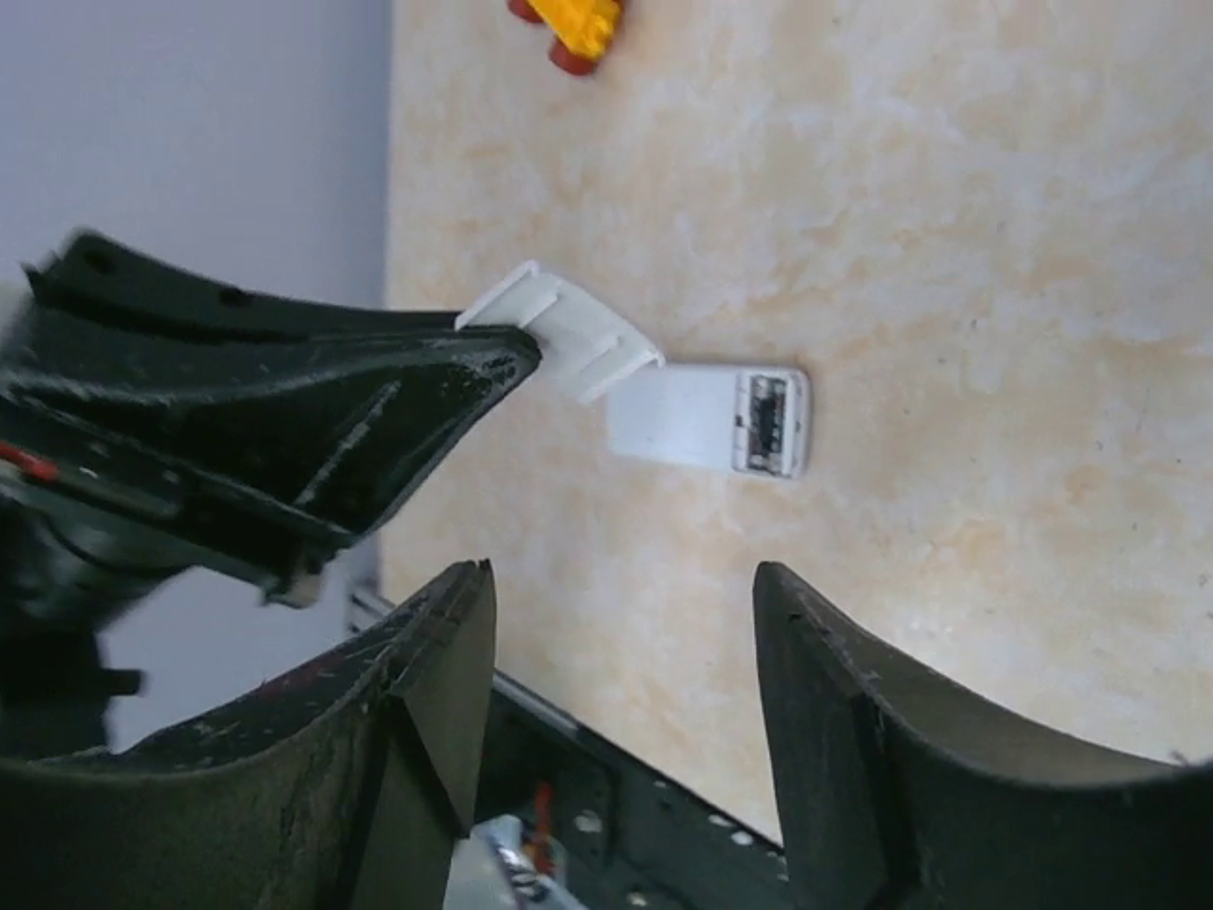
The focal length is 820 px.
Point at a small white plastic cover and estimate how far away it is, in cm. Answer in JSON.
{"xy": [597, 349], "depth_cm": 22.4}
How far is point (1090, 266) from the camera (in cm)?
29.4
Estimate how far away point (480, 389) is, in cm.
21.9
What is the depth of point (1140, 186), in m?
0.280
